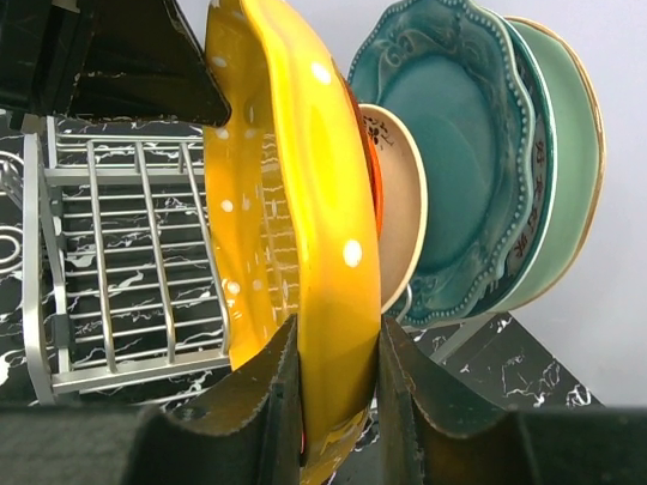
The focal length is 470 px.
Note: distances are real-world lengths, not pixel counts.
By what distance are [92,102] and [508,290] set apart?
0.717ft

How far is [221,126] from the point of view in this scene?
24.2 centimetres

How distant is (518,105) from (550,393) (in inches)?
18.93

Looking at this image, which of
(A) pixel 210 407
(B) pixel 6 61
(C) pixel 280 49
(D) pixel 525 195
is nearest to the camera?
(A) pixel 210 407

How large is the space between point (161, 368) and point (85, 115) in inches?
6.56

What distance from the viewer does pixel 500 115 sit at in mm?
233

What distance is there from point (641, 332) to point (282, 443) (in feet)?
1.88

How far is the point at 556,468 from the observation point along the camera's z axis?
3.1 cm

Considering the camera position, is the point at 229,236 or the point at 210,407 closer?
the point at 210,407

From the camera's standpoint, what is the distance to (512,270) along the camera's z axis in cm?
24.3

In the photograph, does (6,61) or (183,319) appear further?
(183,319)

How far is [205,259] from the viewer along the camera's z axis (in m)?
0.55

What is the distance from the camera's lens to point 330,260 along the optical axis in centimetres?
11.0

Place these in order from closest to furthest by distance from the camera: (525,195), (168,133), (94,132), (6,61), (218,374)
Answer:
(6,61), (525,195), (218,374), (94,132), (168,133)

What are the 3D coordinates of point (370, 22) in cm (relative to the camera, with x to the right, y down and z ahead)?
(6.1, -28.2, 61.0)

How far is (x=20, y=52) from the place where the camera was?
0.15m

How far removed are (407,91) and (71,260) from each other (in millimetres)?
389

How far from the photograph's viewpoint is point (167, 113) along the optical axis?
0.707 feet

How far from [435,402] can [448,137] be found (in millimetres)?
234

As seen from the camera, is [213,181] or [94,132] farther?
[94,132]

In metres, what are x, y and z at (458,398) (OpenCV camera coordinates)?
(0.023, 0.027, 0.079)

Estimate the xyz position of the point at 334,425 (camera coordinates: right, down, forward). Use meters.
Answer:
(0.003, 0.048, 0.120)

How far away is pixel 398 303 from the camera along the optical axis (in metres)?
0.29
